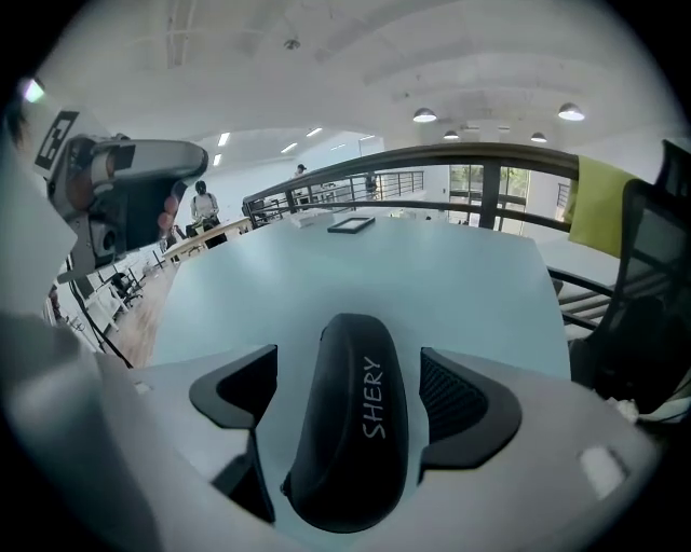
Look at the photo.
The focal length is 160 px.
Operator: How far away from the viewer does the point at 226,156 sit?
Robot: about 4328 millimeters
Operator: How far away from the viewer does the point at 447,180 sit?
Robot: about 5312 millimeters
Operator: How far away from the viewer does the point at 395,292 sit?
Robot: about 239 millimeters
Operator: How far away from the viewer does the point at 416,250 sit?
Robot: about 346 millimeters
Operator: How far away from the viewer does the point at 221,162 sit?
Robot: about 4356 millimeters
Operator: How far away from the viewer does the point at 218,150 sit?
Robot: about 4050 millimeters
